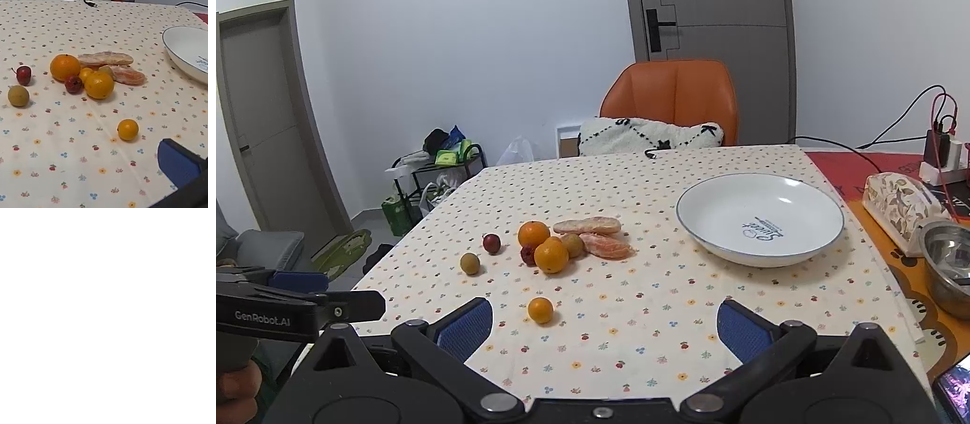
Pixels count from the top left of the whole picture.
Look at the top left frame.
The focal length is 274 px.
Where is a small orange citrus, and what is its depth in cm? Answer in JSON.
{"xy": [126, 128], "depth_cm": 31.3}
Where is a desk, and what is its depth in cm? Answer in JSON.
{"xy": [35, 154], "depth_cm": 29.1}
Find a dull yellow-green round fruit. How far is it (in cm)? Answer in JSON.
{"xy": [18, 95], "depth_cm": 34.4}
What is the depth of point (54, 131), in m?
0.324
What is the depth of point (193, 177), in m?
0.095
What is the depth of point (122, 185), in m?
0.267
